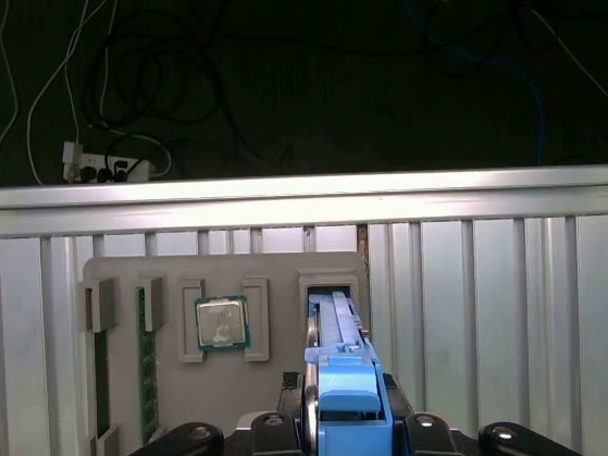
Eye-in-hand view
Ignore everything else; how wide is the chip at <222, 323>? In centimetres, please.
3.6
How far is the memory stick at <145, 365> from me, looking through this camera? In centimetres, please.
29.7
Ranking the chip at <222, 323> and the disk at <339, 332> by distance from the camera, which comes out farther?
chip
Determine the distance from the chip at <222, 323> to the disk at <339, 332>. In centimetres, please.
14.5
